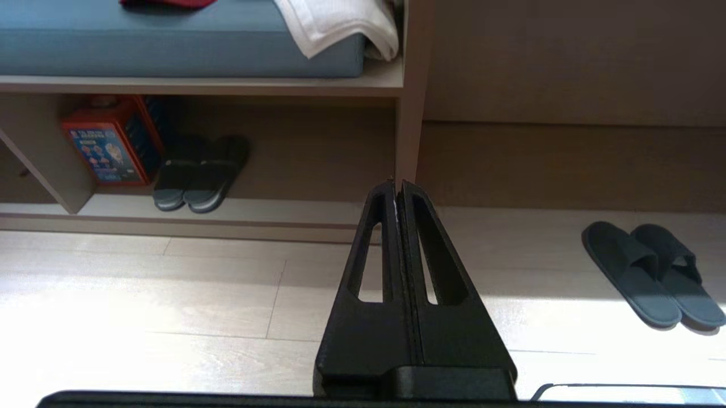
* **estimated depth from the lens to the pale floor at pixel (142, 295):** 0.829 m
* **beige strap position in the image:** no beige strap in view
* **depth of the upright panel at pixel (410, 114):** 0.641 m
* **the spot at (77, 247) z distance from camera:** 0.918 m
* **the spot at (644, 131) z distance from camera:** 1.183 m
